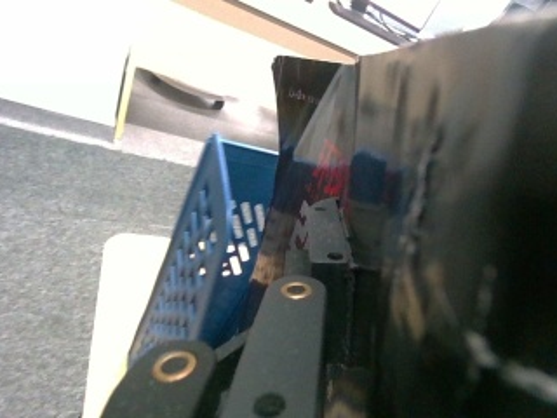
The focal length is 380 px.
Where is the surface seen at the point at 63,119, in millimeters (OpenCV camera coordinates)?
(-821, -345, 1519)

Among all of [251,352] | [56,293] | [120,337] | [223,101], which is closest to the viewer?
[251,352]

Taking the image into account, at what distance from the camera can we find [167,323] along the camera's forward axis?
0.261 metres

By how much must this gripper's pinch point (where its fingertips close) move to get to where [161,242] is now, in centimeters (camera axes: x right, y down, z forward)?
(-17.0, 3.7, 39.3)

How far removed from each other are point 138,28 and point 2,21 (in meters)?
0.390

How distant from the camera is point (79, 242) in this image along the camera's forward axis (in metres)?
1.208

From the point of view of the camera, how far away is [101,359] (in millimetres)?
379

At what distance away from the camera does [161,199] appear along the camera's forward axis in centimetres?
148.8

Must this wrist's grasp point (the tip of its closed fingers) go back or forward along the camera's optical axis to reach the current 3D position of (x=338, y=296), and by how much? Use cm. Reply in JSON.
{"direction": "back", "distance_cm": 2.7}

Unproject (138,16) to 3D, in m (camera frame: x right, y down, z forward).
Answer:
(-0.463, -0.641, 1.295)

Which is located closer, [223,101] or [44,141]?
[44,141]

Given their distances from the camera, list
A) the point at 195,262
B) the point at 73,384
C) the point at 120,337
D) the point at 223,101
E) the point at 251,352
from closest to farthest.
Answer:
the point at 251,352 → the point at 195,262 → the point at 120,337 → the point at 73,384 → the point at 223,101

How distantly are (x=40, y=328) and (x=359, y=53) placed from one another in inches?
56.61

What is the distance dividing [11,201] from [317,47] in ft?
3.914

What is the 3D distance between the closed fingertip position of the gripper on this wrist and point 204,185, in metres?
0.133

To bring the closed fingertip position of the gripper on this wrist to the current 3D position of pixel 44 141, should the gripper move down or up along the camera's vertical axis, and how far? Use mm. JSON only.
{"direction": "up", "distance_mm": 252}

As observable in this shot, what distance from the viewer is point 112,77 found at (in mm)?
1428

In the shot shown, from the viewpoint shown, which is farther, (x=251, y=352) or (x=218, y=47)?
(x=218, y=47)

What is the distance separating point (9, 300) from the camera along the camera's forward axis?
101.2cm

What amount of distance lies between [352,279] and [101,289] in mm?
409

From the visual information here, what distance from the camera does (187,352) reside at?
0.204 feet

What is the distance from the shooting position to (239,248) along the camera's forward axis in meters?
0.311

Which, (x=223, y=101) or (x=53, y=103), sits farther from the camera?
(x=223, y=101)

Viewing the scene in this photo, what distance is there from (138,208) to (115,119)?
41.0 cm

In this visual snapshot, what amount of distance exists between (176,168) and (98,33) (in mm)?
562

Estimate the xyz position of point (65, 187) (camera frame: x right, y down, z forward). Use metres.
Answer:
(-0.716, -0.073, 1.337)

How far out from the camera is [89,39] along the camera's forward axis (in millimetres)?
1322
